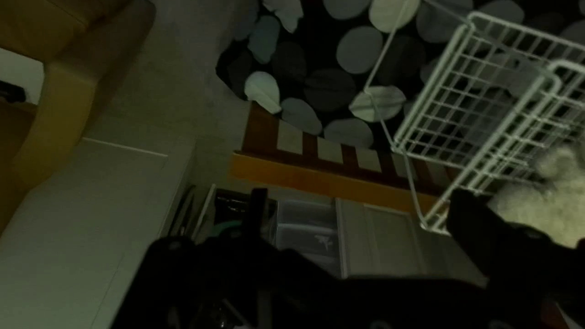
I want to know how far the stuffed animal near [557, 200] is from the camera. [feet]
1.1 feet
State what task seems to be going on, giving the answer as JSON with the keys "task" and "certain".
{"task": "possibly handling or tidying a fluffy item near a white wire rack", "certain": false}
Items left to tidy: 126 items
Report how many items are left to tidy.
There are 126 items left to tidy.
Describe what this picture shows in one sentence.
A dim, tilted view of a room shows a white wire rack or basket beside a pale fluffy object, a dark fabric with large round dots, a wooden slatted frame, and pale cabinet-like furniture, with dark gripper parts along the bottom edge.
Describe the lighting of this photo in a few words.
Very dim and dark overall.
